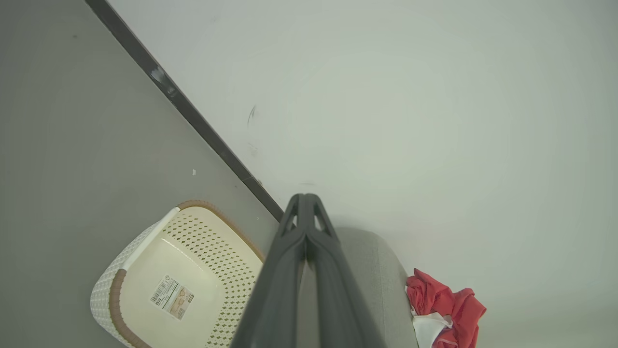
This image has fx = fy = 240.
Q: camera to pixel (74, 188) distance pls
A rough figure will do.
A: Around 377 mm
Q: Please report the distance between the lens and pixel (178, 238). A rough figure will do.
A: Around 477 mm
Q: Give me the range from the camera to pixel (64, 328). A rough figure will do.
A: Around 312 mm
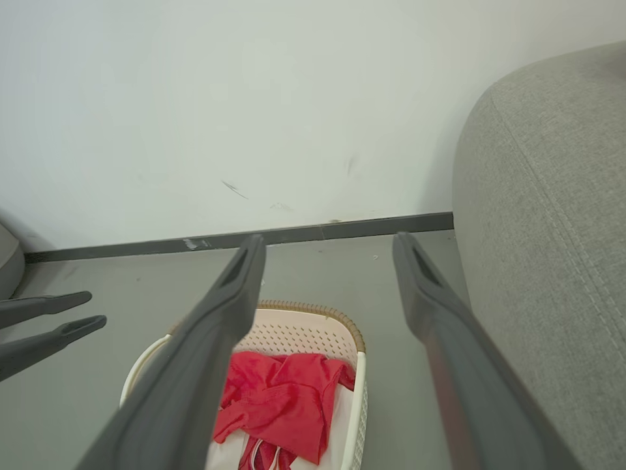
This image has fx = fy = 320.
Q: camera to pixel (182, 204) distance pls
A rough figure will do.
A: Around 712 mm
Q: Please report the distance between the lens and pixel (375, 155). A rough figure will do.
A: Around 542 mm
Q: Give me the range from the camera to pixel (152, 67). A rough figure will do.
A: Around 491 mm
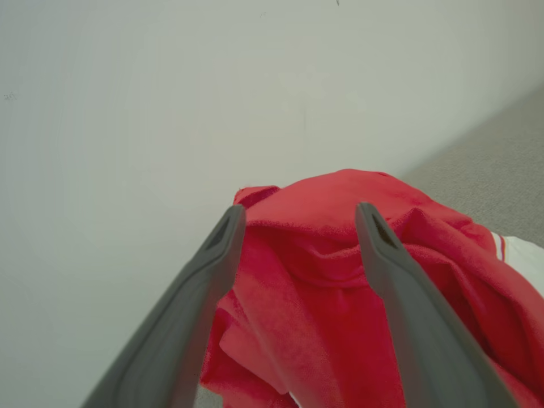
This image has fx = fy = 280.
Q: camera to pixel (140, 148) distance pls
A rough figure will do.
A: Around 279 mm
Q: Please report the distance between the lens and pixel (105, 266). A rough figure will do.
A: Around 326 mm
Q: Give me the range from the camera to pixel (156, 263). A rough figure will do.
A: Around 352 mm
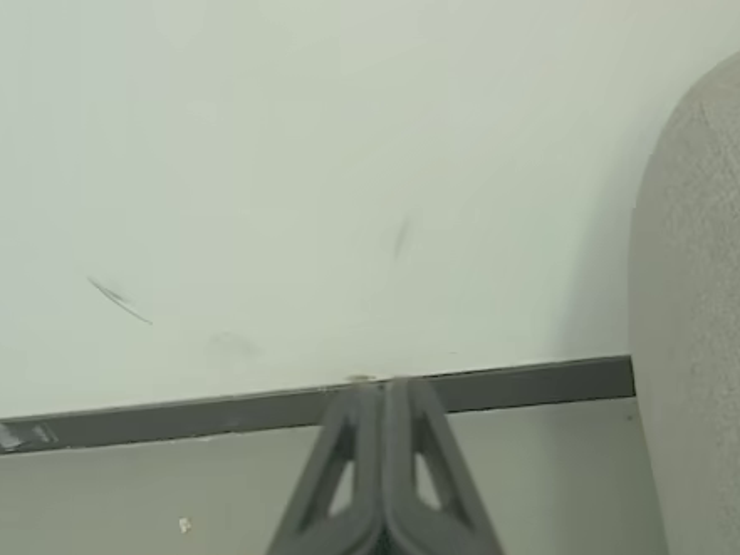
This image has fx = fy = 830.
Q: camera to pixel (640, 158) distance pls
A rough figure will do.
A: Around 565 mm
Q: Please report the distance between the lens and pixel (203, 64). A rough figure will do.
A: Around 558 mm
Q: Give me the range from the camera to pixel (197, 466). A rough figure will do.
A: Around 746 mm
